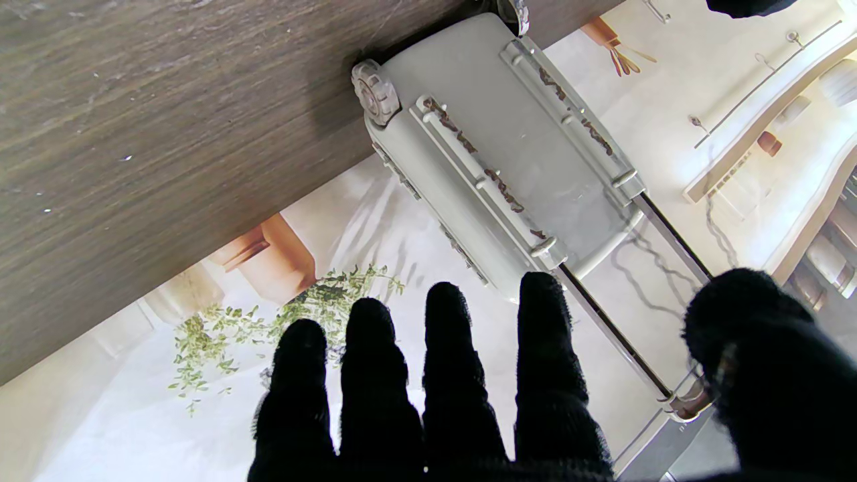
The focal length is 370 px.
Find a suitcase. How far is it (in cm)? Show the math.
Pixel: (492, 141)
Edge pixels: (476, 275), (633, 167)
Span in pixels = √((633 − 476)² + (275 − 167)²) = 191 px
True span ≈ 17.9 cm
Distance from the camera = focal length × true span / span in pixels = 370 × 17.9 / 191 = 34.7 cm
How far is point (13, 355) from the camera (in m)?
0.390
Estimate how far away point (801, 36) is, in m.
0.747
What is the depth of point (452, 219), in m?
0.349
